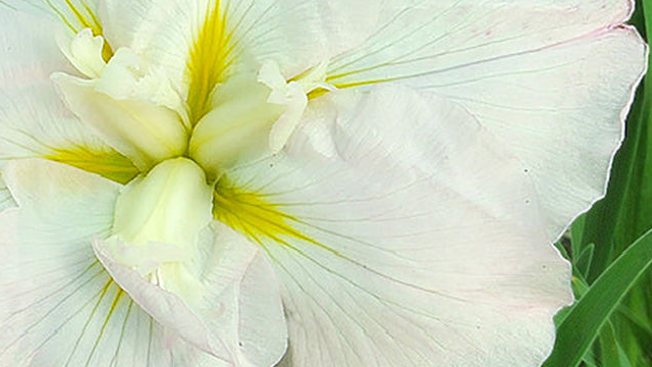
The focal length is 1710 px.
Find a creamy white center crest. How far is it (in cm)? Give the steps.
Pixel: (174, 139)
Endpoints: (68, 106), (280, 149)
Size in pixels = sqrt((280 - 68)^2 + (149 - 106)^2) = 216 px
Actual size ≈ 4.1 cm
Depth = focal length * actual size / size in pixels = 1710 * 4.1 / 216 = 32.5 cm
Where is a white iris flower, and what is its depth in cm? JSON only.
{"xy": [184, 126], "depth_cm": 33.1}
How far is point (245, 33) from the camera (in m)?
0.33
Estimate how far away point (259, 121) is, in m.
0.32
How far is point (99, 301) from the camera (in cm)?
30.8
